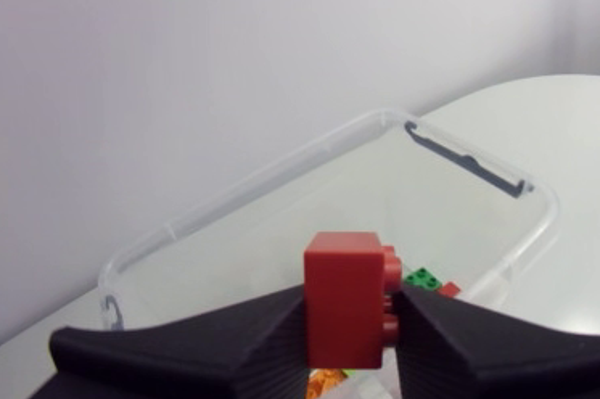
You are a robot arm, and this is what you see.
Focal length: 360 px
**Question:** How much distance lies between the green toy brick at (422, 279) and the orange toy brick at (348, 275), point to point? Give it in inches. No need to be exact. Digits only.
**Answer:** 11

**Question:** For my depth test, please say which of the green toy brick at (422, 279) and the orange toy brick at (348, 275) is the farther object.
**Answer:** green toy brick

